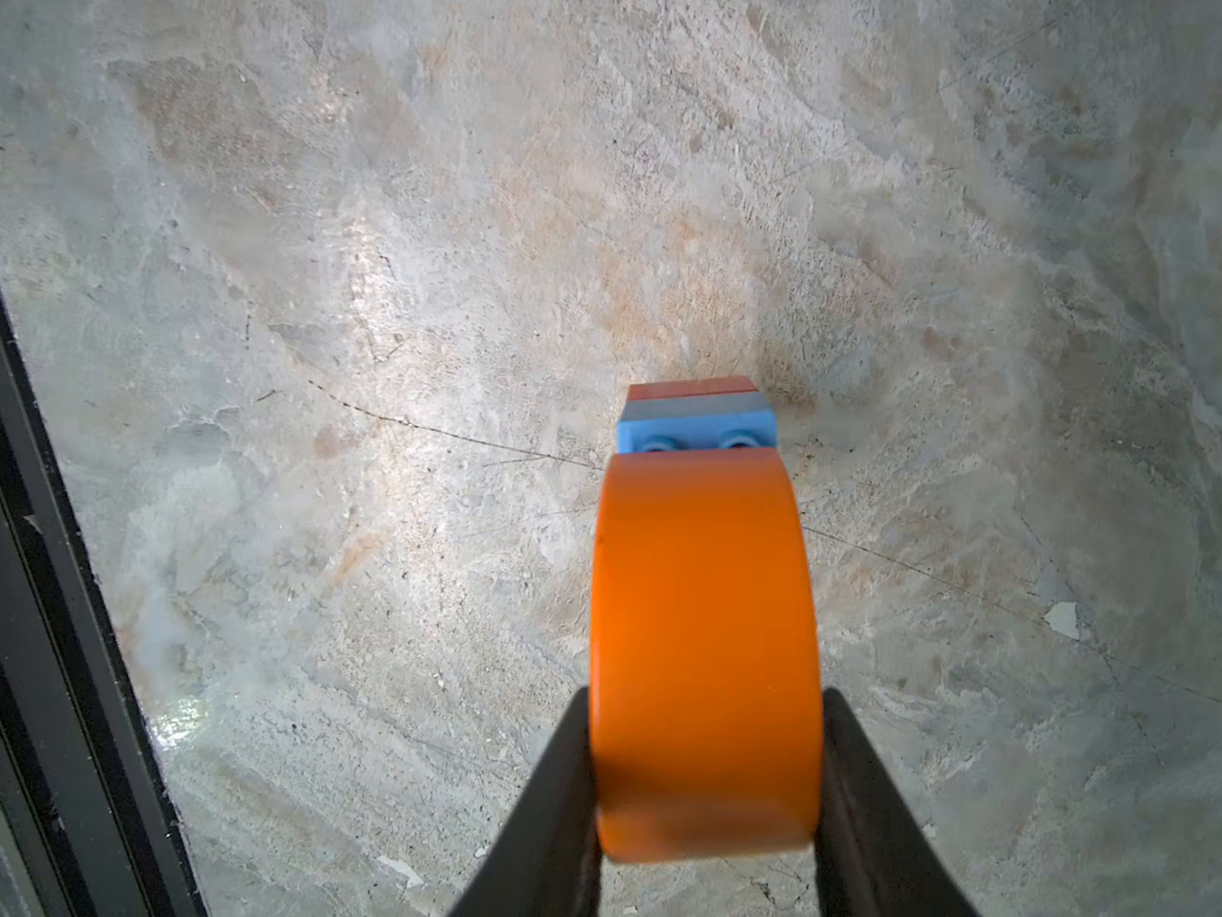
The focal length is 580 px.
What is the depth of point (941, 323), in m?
0.236
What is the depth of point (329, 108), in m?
0.201
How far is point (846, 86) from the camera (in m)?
0.216
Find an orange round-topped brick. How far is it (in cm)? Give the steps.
Location: (703, 604)
Edges: (590, 660), (817, 648)
Size in the image = sqrt((817 - 590)^2 + (660 - 648)^2) = 227 px
Actual size: about 3.1 cm
Distance = focal length * actual size / size in the image = 580 * 3.1 / 227 = 7.9 cm
